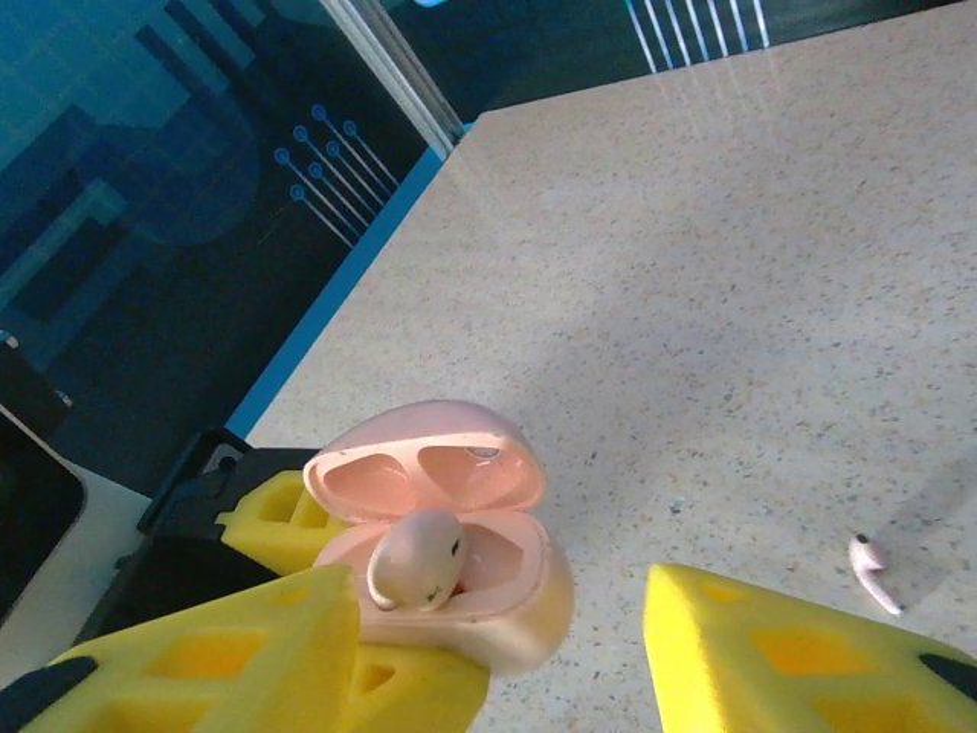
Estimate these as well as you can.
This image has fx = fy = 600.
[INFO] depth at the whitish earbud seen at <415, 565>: 9.4 cm
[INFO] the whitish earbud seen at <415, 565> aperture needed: 1.6 cm
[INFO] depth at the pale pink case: 10.7 cm
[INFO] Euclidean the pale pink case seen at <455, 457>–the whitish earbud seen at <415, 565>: 2.1 cm
